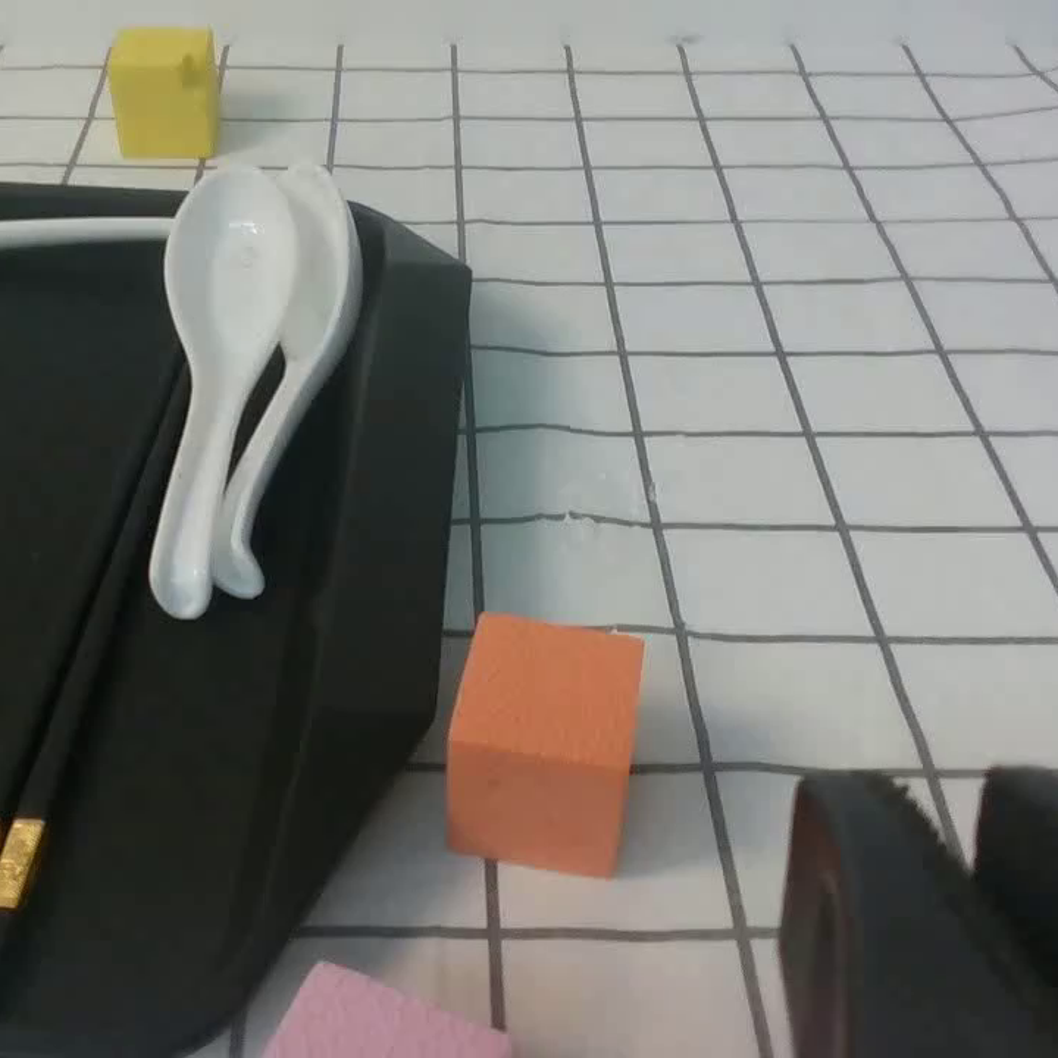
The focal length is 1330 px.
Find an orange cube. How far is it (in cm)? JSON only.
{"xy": [542, 742], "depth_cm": 25.5}
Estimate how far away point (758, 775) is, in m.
0.30
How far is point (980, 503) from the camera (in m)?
0.36
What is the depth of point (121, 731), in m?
0.30
